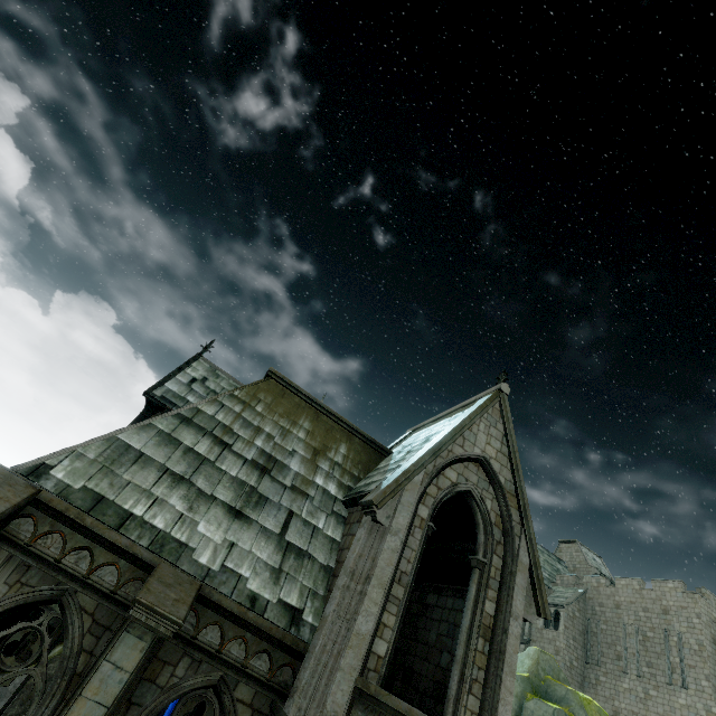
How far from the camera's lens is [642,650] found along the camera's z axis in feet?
95.6

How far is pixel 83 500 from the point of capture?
6.82 m

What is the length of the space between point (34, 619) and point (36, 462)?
768 centimetres

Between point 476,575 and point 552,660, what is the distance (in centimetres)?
2575

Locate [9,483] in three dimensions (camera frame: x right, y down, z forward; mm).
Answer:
(-5981, 2160, 6145)

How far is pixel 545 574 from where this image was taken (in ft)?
131

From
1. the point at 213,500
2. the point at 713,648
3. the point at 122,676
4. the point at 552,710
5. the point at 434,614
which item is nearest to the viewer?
the point at 122,676

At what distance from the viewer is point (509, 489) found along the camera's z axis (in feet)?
33.4

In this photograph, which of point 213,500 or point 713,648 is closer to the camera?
point 213,500

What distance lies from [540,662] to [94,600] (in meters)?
31.1

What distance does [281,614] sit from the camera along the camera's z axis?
7.43 metres

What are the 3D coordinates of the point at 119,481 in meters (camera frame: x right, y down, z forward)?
(-4.93, 2.55, 7.39)

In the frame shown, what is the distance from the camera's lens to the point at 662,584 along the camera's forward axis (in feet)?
101

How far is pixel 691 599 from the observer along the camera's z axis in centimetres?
2855

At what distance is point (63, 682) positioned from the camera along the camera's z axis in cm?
589

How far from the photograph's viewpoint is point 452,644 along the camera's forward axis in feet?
30.8

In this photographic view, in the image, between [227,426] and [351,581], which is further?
[227,426]

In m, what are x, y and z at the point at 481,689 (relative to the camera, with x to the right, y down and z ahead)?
(2.65, 7.12, 7.68)

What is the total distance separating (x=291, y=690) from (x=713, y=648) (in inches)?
1469

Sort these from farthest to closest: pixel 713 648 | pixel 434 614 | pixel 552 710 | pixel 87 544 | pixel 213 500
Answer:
pixel 713 648 → pixel 552 710 → pixel 434 614 → pixel 213 500 → pixel 87 544

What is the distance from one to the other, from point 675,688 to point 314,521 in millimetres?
35723

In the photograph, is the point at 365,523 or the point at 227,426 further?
the point at 227,426

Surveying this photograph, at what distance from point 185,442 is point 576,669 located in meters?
41.1
